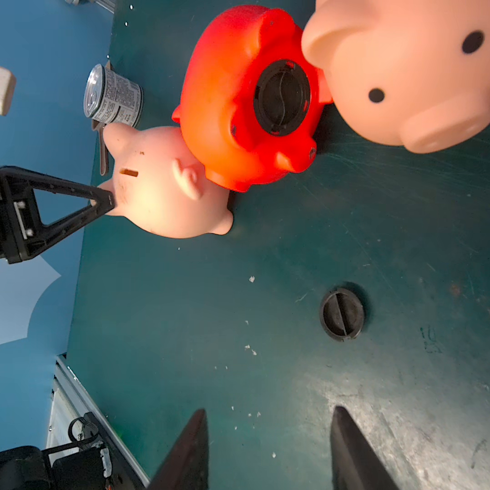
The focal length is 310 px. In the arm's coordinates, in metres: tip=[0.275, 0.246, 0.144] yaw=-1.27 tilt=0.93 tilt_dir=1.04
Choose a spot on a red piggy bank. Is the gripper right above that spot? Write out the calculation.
Red piggy bank: at (254, 95)
Going straight down, the gripper lands at: (406, 374)
Offset right in the image ≈ -0.059 m
Offset up in the image ≈ 0.167 m
Image right, in the arm's axes = (cos(yaw), sin(yaw)) = (cos(-1.27), sin(-1.27)) = (0.296, -0.955)
Image up, in the arm's axes = (-sin(yaw), cos(yaw)) = (0.955, 0.296)
Move = offset right × image right + offset up × image up = -0.059 × (0.296, -0.955) + 0.167 × (0.955, 0.296) = (0.142, 0.106) m
Goal = tip + move = (0.275, 0.246) + (0.142, 0.106) = (0.417, 0.352) m
Length of the move = √(0.142² + 0.106²) = 0.177 m
Lined up (within 0.02 m)? 0.177 ≥ 0.02, so no
